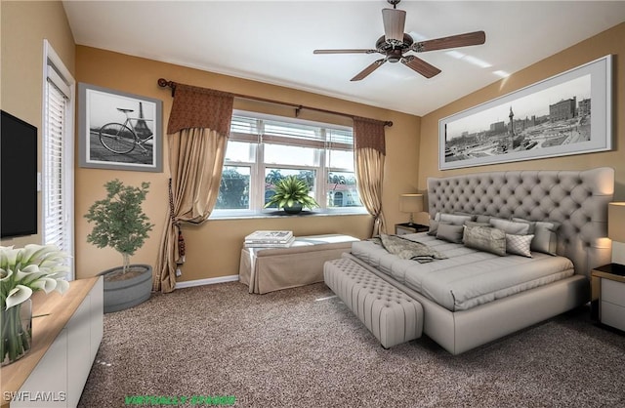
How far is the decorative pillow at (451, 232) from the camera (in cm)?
269.7
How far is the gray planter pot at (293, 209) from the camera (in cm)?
330.1
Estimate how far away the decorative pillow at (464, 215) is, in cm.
315.0
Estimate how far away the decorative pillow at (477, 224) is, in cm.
259.8
